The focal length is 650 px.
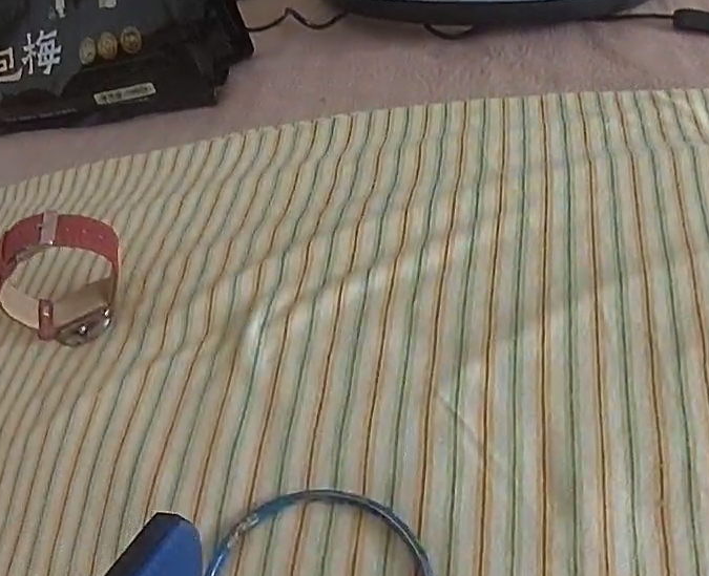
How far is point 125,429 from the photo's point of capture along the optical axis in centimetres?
22.5

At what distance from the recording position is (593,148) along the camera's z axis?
0.269 meters

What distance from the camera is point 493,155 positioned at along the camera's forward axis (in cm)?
27.7

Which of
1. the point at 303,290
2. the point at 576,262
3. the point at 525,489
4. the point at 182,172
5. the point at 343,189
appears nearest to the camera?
the point at 525,489

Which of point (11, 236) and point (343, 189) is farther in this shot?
point (343, 189)

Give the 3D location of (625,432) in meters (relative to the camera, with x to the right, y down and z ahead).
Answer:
(0.082, 0.044, 0.182)

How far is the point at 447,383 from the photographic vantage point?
8.16 inches

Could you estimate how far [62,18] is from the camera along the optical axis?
36.1 centimetres

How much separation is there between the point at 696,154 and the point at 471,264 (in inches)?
4.50

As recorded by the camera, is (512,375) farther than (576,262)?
No

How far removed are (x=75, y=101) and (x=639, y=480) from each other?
1.270 feet

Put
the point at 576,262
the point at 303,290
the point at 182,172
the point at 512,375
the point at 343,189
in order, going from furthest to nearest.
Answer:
the point at 182,172 > the point at 343,189 > the point at 303,290 > the point at 576,262 > the point at 512,375

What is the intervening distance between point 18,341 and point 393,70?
0.241m

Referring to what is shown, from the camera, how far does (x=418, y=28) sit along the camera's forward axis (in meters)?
0.380

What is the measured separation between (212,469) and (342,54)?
0.266 metres

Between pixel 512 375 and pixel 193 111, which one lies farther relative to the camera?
pixel 193 111

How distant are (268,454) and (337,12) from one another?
32.3 centimetres

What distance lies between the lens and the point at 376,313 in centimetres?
23.5

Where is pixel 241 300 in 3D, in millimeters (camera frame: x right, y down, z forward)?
(-45, 5, 253)

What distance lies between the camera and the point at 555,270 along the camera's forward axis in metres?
0.227

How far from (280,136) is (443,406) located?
0.585ft

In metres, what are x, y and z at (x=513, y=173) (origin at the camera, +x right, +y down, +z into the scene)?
(0.066, -0.049, 0.264)

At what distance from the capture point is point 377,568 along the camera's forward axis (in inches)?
6.83
